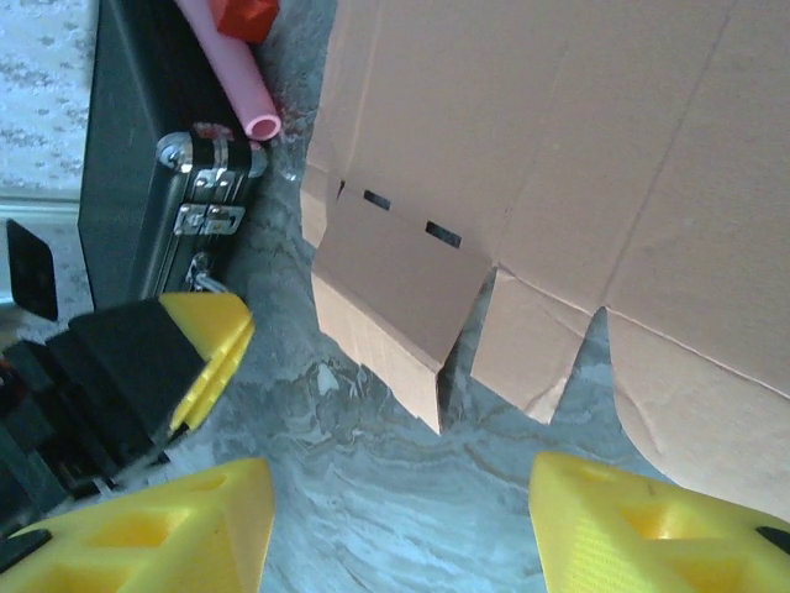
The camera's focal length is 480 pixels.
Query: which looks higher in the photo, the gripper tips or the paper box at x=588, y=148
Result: the paper box at x=588, y=148
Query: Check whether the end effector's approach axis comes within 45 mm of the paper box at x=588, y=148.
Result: nope
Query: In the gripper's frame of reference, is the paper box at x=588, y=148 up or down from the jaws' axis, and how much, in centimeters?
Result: 5.0 up
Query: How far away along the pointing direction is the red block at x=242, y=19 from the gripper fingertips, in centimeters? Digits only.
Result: 25.7
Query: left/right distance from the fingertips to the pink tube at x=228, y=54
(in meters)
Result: 0.102 to the left
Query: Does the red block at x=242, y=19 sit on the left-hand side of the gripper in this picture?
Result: yep
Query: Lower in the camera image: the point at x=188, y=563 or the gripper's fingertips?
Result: the point at x=188, y=563
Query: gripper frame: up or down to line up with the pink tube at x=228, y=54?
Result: up
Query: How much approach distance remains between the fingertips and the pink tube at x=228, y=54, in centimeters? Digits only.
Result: 25.7
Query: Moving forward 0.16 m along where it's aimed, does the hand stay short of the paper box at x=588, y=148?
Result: nope
